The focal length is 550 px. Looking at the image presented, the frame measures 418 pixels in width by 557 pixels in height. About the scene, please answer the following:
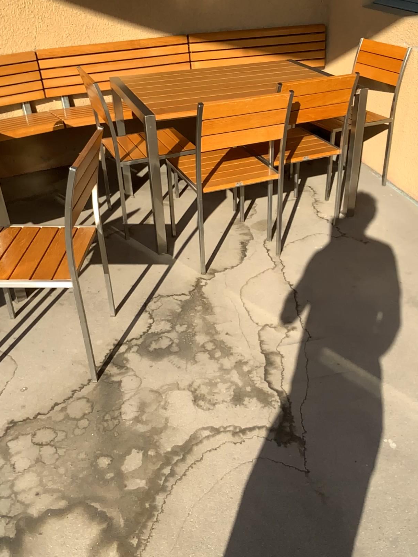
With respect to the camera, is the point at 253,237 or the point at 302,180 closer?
the point at 253,237

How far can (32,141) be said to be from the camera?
389 centimetres

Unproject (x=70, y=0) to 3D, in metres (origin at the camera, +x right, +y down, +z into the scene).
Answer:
(-0.92, -1.85, 3.67)

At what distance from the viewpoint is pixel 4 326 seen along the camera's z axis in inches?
95.7

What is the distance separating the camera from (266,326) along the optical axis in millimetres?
2384

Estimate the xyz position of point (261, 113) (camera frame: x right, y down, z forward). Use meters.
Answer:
(0.23, -0.74, 2.45)

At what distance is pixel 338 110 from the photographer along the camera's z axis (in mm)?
2748

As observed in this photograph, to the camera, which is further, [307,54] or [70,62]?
[307,54]

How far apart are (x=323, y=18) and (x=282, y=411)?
338 centimetres

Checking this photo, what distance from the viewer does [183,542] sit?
155 centimetres

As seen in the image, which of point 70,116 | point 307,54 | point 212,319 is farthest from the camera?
point 307,54

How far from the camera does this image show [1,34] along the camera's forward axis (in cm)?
355

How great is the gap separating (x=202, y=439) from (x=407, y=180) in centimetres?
234

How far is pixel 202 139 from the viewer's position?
7.79ft

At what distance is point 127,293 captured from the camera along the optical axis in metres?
2.63

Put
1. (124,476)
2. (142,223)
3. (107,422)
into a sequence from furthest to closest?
(142,223) → (107,422) → (124,476)

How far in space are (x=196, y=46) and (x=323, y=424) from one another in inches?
123

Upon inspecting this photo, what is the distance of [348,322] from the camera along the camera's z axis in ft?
7.83

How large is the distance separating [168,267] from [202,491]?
1353mm

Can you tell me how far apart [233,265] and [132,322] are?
658mm

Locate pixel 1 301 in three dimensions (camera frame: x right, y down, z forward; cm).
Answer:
(-99, 11, 264)

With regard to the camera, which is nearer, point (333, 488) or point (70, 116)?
point (333, 488)

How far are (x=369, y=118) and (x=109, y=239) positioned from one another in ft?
6.35
